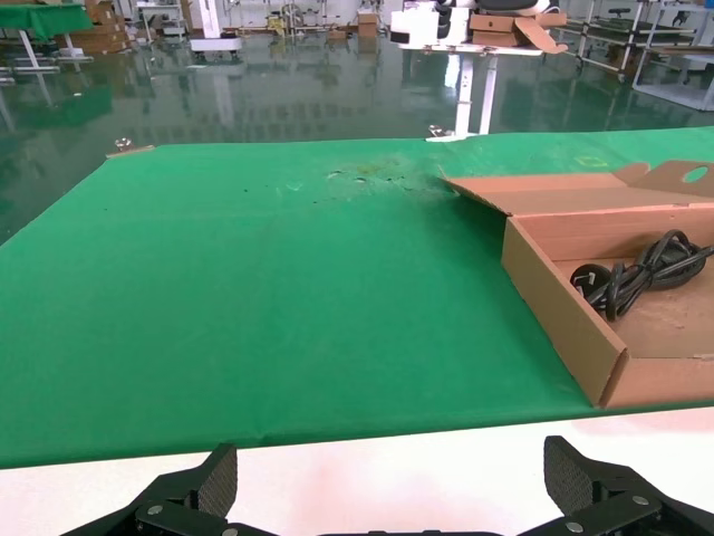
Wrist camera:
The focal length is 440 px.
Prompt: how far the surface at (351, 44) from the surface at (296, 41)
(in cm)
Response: 62.0 cm

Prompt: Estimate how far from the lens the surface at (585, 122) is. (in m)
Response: 3.011 m

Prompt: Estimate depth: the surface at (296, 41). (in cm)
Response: 482.1 cm

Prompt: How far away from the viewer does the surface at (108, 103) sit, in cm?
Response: 321.8 cm

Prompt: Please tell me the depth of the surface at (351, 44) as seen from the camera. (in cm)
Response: 487.1 cm

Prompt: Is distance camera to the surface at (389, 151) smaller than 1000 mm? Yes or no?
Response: yes

